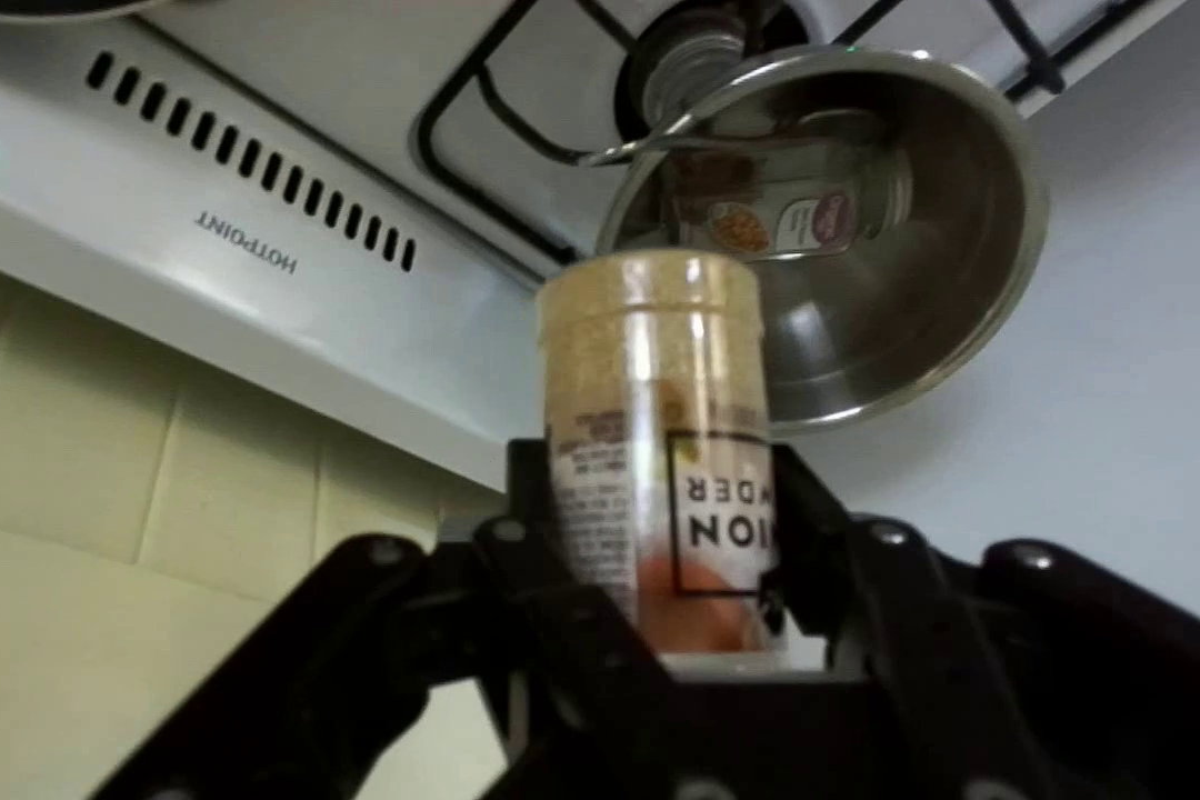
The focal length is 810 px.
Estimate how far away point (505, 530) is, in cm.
12.5
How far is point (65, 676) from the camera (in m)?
0.283
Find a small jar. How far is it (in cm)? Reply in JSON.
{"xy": [650, 312], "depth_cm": 14.7}
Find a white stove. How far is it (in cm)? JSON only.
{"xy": [186, 159], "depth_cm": 34.0}
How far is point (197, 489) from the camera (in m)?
0.385
